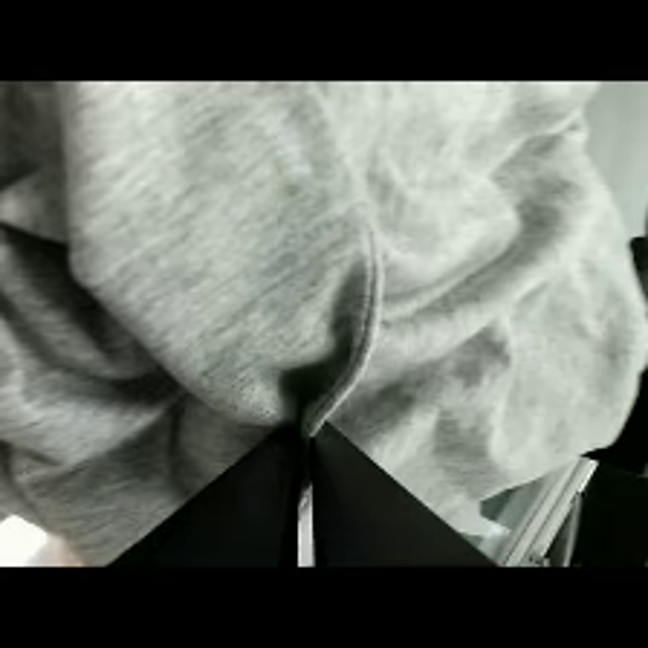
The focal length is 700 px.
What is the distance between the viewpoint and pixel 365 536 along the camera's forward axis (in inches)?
4.22

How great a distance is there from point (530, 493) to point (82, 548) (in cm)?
56.1

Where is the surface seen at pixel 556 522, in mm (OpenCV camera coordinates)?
(234, 172, 637)

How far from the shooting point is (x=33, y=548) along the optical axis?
0.122 metres

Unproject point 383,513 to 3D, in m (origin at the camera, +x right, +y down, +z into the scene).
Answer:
(0.013, 0.029, 0.112)

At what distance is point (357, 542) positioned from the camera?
0.106m

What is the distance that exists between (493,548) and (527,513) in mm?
62

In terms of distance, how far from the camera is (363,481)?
0.401ft

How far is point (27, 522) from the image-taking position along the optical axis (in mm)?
121

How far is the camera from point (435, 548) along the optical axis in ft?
0.331

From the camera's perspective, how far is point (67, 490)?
0.135m

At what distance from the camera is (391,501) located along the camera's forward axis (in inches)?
4.69

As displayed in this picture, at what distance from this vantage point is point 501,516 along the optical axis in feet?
1.921

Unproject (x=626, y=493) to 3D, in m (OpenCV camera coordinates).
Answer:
(0.313, 0.153, 0.670)
